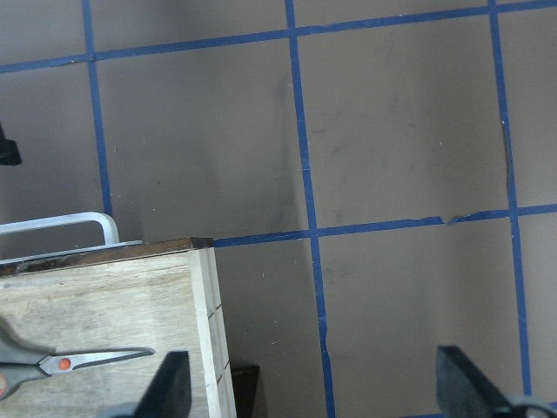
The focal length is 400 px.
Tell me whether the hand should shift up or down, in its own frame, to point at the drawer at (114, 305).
The gripper should go down.
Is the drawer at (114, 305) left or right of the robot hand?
My answer: left.
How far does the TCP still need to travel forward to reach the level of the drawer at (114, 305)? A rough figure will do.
0.21 meters or so.
